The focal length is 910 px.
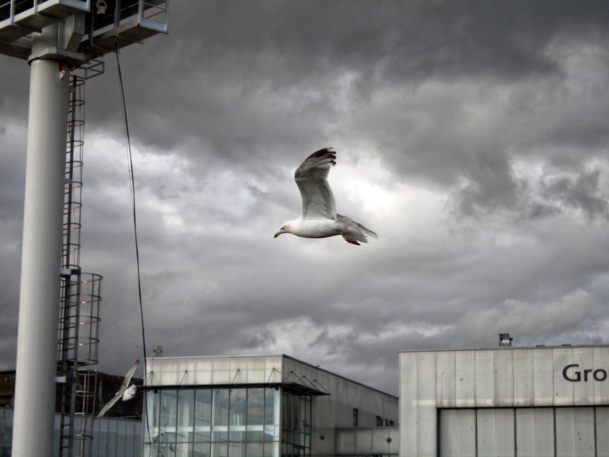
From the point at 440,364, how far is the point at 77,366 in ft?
61.2

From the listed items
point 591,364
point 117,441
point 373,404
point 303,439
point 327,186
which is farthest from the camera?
point 117,441

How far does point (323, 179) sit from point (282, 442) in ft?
90.2

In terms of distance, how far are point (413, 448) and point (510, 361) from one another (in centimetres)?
650

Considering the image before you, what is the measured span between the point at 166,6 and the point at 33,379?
15.3 metres

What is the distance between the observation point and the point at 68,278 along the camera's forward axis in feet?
118

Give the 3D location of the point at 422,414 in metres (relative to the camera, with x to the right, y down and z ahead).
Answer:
(5.92, 9.30, 45.48)

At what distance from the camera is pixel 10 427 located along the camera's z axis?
6919cm

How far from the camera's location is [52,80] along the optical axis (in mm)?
35897

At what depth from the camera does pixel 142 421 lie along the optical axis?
51.4 meters

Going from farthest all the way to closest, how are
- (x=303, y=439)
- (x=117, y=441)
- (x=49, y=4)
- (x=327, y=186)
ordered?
(x=117, y=441) → (x=303, y=439) → (x=49, y=4) → (x=327, y=186)

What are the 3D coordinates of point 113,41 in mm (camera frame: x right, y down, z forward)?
(-7670, -7525, 36628)

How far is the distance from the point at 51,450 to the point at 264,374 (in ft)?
56.9

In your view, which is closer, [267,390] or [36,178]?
[36,178]

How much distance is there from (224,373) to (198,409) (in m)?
2.43

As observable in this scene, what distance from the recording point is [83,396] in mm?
35229

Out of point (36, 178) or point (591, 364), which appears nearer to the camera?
point (36, 178)

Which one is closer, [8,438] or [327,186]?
[327,186]

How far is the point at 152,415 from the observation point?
5117 centimetres

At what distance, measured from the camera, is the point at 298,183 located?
81.9 feet

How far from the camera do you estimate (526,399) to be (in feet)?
143

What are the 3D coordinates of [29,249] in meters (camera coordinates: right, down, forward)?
(-10.52, 0.81, 34.84)

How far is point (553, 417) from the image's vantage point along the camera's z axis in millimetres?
43339
